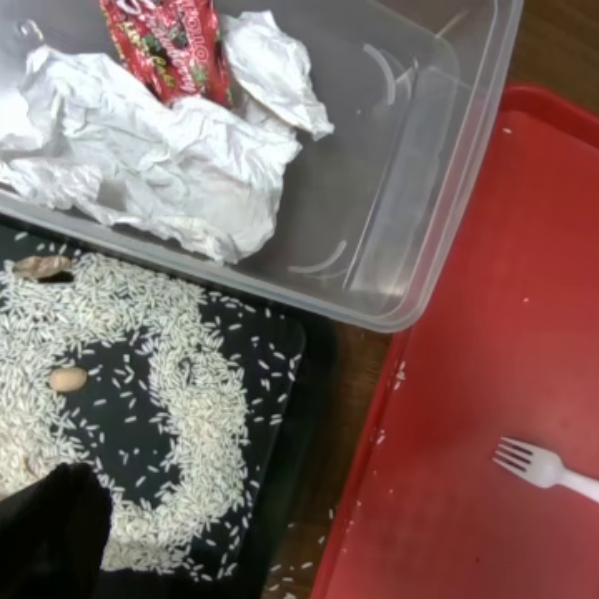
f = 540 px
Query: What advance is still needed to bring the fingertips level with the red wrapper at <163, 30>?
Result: 231 mm
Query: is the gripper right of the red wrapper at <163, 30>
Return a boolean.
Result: True
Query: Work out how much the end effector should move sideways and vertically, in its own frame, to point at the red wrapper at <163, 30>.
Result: Left: 102 mm, up: 76 mm
